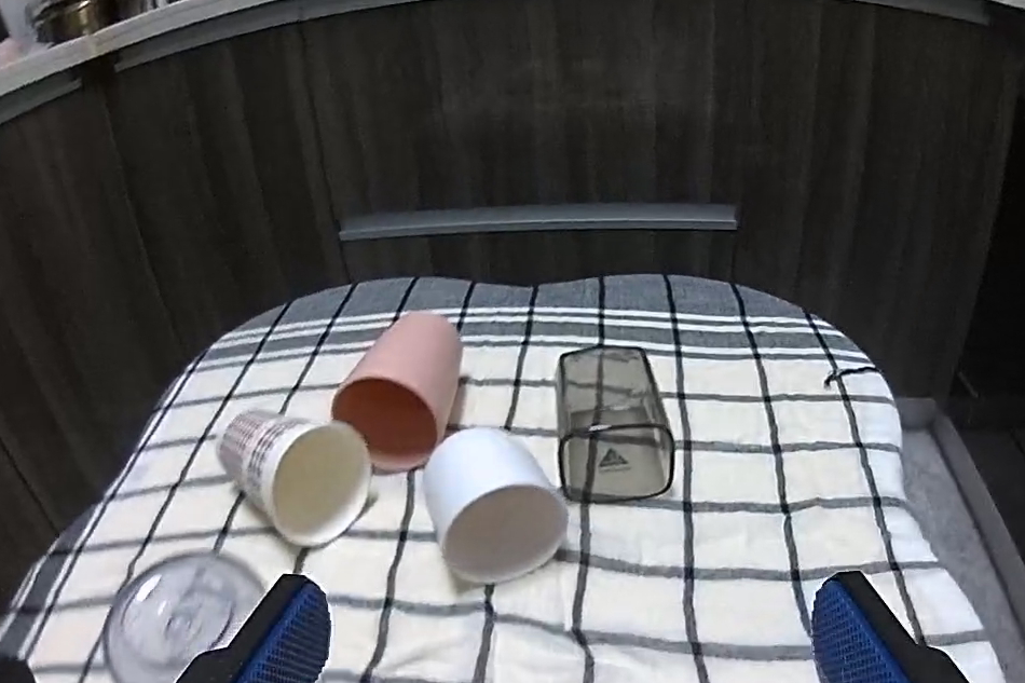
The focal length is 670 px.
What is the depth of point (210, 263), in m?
0.982
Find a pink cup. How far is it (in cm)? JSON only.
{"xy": [400, 391], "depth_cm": 41.1}
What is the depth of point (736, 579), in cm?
34.0
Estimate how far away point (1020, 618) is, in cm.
74.6
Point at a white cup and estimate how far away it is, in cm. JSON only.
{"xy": [496, 513], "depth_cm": 32.2}
